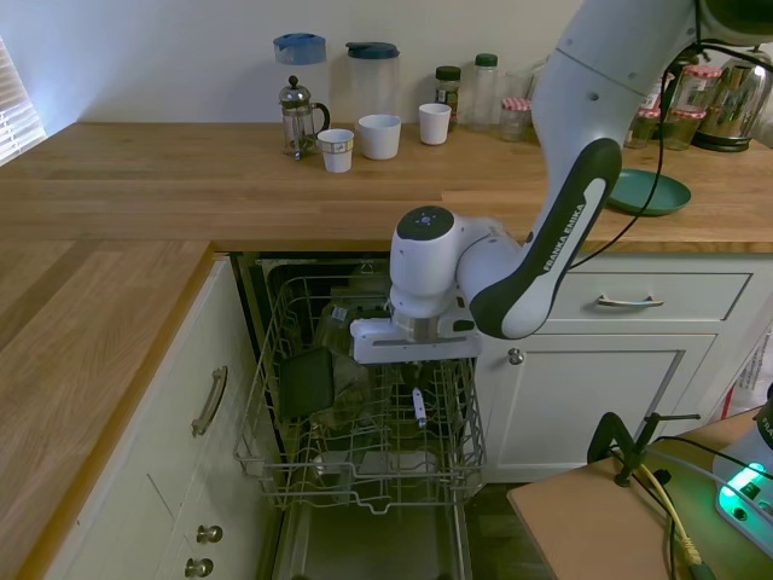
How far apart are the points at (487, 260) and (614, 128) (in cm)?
19.7
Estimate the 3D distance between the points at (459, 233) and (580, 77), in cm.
21.0
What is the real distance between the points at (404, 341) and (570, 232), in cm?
30.6
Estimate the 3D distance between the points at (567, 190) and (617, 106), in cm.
8.9
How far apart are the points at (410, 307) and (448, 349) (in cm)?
13.1
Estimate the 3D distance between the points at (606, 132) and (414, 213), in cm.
23.3
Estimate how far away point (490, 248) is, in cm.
60.3
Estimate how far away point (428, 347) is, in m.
0.73
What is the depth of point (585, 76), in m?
0.46
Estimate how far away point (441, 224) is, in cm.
58.0
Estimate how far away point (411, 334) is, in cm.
66.9
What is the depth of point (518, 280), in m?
0.52
